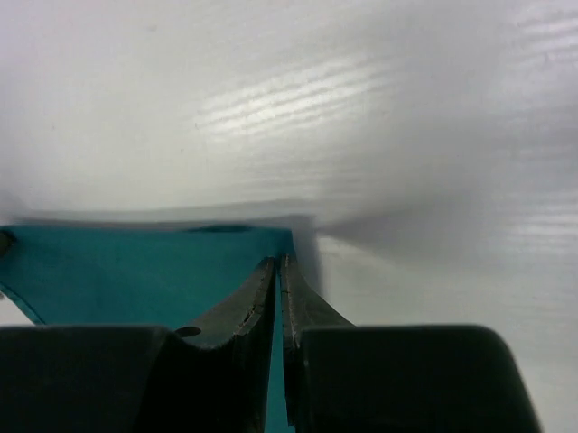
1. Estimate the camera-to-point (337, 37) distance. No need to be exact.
13 centimetres.
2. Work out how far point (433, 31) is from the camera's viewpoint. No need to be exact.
12 centimetres.
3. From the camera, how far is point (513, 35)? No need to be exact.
11 centimetres.
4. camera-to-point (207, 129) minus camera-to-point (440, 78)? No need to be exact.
5 centimetres.
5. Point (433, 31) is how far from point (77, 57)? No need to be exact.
17 centimetres.
